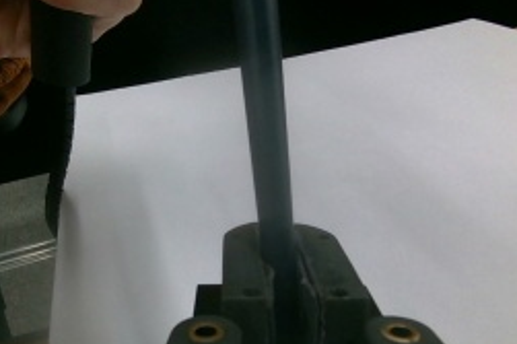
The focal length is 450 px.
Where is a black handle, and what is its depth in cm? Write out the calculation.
Location: (58, 25)
Endpoints: (31, 41), (89, 41)
Span in the image = 89 - 31 = 58 px
Actual span: about 2.2 cm
Depth = focal length * actual span / span in the image = 450 * 2.2 / 58 = 17.1 cm
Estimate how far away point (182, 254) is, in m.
0.270
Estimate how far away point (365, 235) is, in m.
0.264
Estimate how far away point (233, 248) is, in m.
0.097
